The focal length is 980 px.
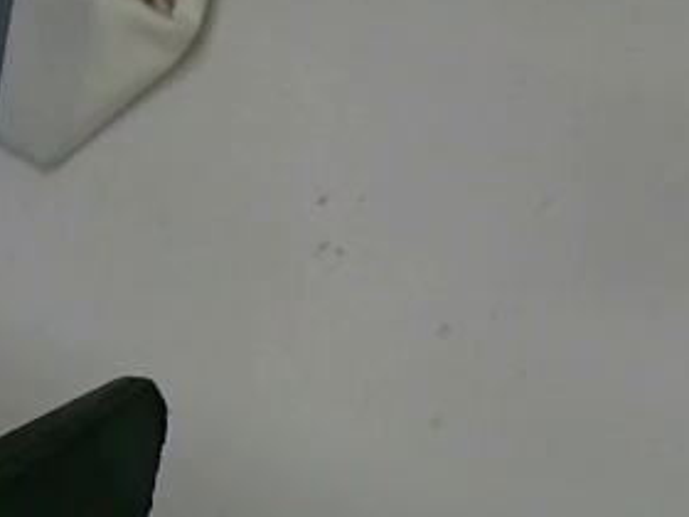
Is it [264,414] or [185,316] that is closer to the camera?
[264,414]

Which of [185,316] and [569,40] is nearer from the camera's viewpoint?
[569,40]

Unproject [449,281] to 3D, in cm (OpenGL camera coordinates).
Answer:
(5.4, -1.2, -49.9)

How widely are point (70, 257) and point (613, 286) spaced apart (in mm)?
337

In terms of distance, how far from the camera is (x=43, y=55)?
625 millimetres

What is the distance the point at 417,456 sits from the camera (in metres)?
0.48

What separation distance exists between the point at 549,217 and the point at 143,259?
247 mm

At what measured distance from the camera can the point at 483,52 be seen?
0.53 metres

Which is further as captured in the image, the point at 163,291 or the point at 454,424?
the point at 163,291

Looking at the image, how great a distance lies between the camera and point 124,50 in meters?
0.60

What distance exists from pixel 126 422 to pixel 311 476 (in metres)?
0.38

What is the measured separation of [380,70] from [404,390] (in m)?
0.18

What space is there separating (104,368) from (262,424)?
0.371 ft

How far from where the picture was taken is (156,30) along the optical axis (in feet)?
1.95

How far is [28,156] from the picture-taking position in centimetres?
64.5

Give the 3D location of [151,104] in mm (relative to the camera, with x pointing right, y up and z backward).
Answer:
(-118, 95, -624)

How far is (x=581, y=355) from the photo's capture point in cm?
45.6

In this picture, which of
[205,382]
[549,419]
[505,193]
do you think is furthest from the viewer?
[205,382]

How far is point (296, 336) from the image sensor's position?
532 millimetres

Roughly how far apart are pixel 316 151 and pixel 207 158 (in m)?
0.07

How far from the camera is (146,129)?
2.035ft

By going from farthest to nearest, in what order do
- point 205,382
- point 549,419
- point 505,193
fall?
point 205,382 > point 505,193 > point 549,419

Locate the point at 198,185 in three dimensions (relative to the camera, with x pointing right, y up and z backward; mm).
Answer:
(-84, 43, -589)
